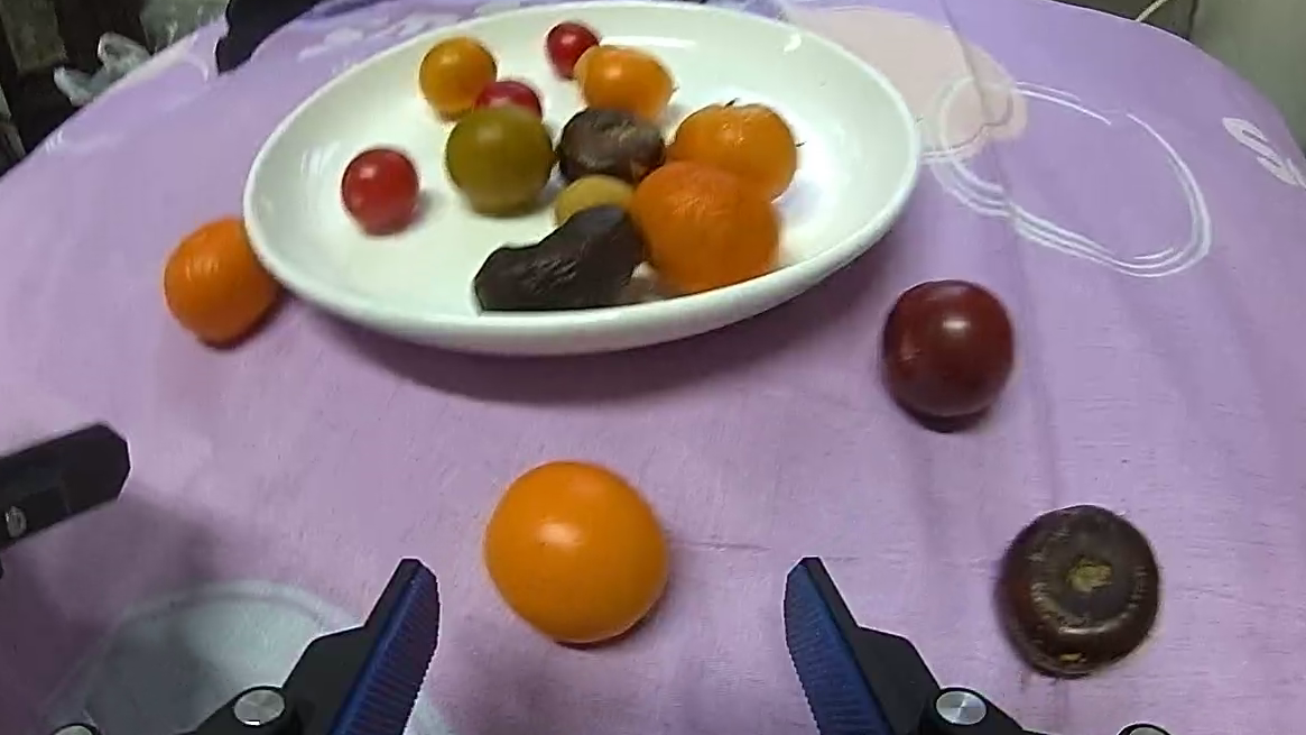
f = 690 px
Operator: If you scanned the image starting at its left edge, which would you reach last, the smooth orange fruit at (576, 550) or the wrinkled dark purple fruit at (1077, 586)?
Robot: the wrinkled dark purple fruit
Operator: Would a gripper nudging the dark red fruit at (946, 349) straight to the image's vertical midline push it left or right?
Robot: left
Operator: Suppose the mandarin at (218, 278) and the smooth orange fruit at (576, 550) were aligned directly in front of the lens, one behind the other. Which would hide the other, the mandarin at (218, 278) or the smooth orange fruit at (576, 550)?
Robot: the smooth orange fruit
Operator: Viewed upside down, would the wrinkled dark purple fruit at (1077, 586) look lower in the photo than the mandarin at (218, 278)?
Robot: no
Operator: In a depth map where nearer surfaces are rendered brighter, which of the mandarin at (218, 278) or the wrinkled dark purple fruit at (1077, 586) would appear brighter?
Robot: the wrinkled dark purple fruit
Operator: Was the camera aimed too far right to have the wrinkled dark purple fruit at (1077, 586) centred?
Robot: no
